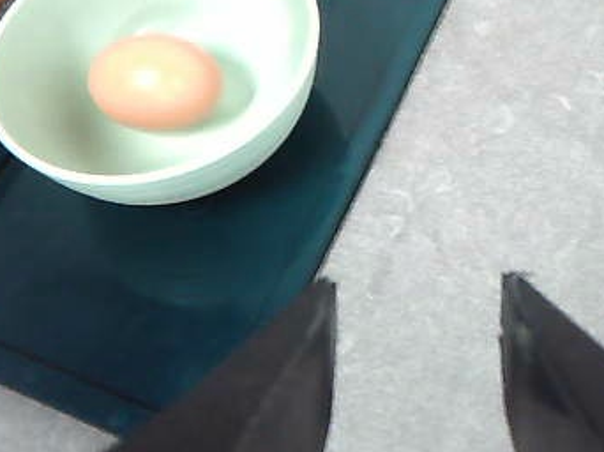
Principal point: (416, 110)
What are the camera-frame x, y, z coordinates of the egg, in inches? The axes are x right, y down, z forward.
(-4.3, -0.5, 13.1)
